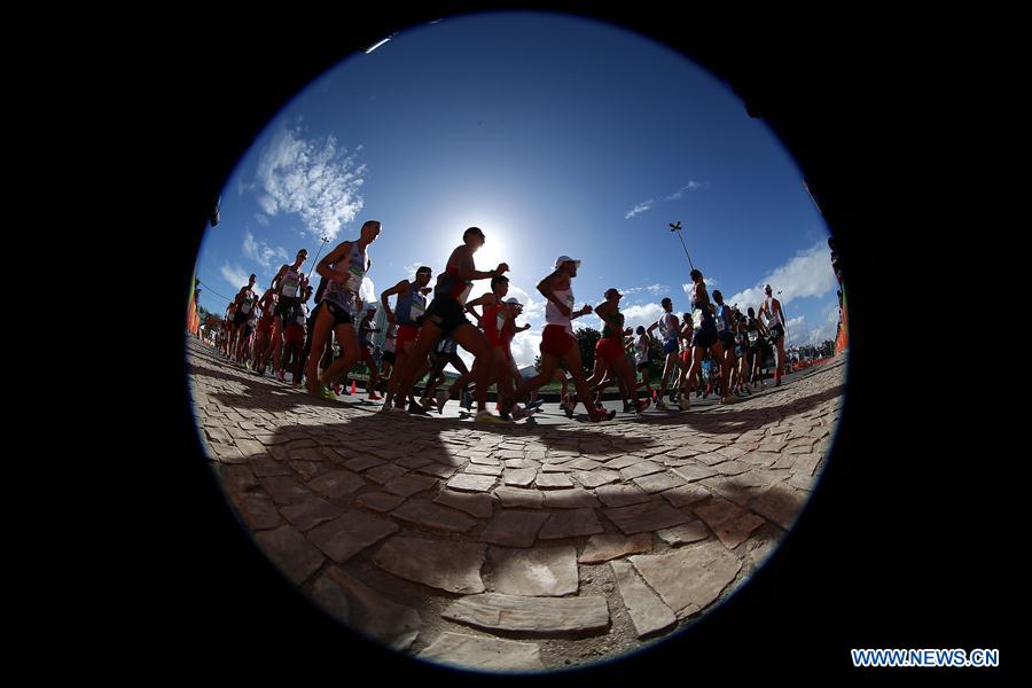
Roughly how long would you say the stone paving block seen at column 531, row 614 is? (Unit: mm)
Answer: Approximately 210 millimeters.
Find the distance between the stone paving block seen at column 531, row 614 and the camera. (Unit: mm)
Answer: Approximately 510 millimeters.
